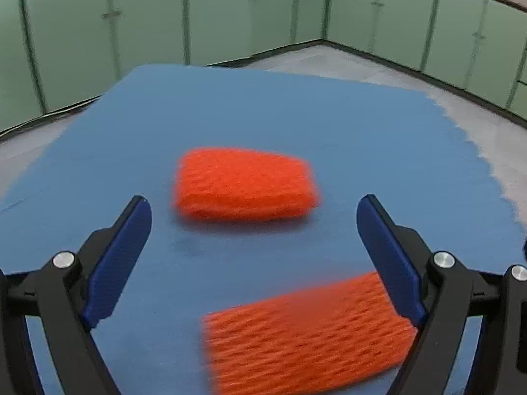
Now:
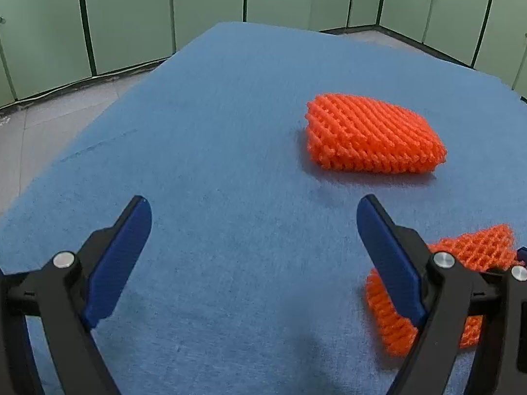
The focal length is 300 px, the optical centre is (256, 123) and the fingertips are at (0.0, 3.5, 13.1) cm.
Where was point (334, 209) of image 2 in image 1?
[195, 257]
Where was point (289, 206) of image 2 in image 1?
[153, 256]
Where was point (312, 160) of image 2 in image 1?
[184, 211]
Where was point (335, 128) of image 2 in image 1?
[195, 186]
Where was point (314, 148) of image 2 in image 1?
[180, 203]
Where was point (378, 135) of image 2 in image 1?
[237, 190]
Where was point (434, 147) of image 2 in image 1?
[298, 196]
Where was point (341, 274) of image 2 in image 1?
[191, 318]
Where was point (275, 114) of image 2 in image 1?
[159, 166]
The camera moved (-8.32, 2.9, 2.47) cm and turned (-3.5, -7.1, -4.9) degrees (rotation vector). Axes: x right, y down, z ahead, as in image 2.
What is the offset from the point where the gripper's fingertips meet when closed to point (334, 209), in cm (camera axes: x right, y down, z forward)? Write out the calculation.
Same point in image 1: (195, 257)
Lens distortion: too large to triangulate
Depth by eye ~ 19.8 cm
Right of the camera ~ 5.4 cm
Down from the camera ~ 6.0 cm
Offset = (right, down, depth) - fingertips = (5.4, 6.0, 19.8) - (0.0, 3.5, 13.1) = (5.4, 2.5, 6.7) cm
Between the fingers? no
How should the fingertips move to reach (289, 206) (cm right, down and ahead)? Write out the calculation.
Same point in image 1: (153, 256)
Lens distortion: too large to triangulate
Depth by eye ~ 20.0 cm
Right of the camera ~ 2.2 cm
Down from the camera ~ 5.7 cm
Offset = (right, down, depth) - fingertips = (2.2, 5.7, 20.0) - (0.0, 3.5, 13.1) = (2.2, 2.2, 6.9) cm
Between the fingers? no
